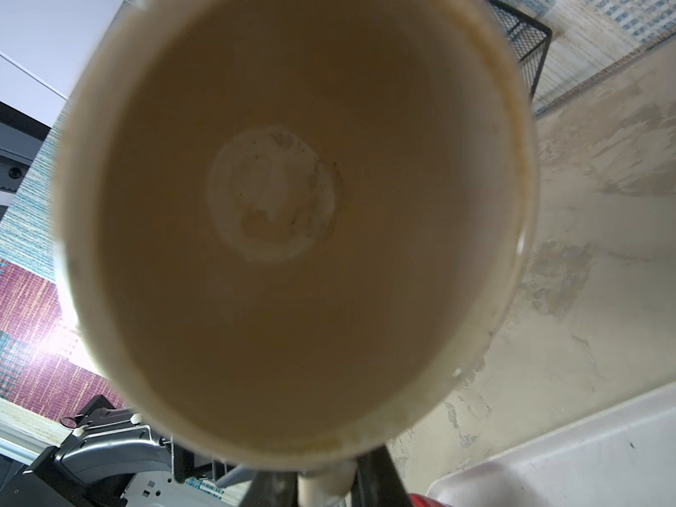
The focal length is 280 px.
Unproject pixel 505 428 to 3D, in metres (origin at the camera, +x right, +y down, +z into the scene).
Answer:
(0.171, 0.168, 0.304)

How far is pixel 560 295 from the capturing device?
12.25 inches

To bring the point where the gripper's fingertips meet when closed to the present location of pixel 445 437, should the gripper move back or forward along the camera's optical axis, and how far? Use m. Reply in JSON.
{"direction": "forward", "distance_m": 0.280}

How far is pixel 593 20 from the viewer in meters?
0.36

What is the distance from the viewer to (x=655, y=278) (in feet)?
0.79

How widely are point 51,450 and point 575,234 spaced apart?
0.64m

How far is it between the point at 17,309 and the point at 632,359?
3.494 feet

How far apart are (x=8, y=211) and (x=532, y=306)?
1.06 metres

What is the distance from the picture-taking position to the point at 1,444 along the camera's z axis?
1.983ft

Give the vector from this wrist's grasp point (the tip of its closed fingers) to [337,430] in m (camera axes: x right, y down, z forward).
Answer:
(0.006, -0.014, -0.033)

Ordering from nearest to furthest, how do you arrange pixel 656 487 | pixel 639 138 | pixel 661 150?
pixel 656 487, pixel 661 150, pixel 639 138

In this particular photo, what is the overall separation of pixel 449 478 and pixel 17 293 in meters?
0.95

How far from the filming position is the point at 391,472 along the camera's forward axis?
61mm

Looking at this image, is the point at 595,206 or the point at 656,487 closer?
the point at 656,487

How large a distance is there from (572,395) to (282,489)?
0.30m

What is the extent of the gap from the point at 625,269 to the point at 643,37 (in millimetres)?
294

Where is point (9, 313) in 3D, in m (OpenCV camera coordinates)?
(-0.775, 0.133, 0.632)

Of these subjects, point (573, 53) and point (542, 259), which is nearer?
point (542, 259)

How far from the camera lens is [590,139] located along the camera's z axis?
1.192ft

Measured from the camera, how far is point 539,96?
482 mm

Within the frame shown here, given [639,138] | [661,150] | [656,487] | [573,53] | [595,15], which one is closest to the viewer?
[656,487]

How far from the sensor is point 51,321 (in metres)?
0.65

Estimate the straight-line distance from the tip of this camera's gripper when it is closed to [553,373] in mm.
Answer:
287

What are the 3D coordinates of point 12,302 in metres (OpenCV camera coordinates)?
(-0.771, 0.108, 0.633)

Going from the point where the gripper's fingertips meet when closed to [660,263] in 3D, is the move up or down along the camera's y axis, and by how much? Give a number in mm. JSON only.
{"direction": "up", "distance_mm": 42}

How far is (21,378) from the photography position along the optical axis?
63.6cm
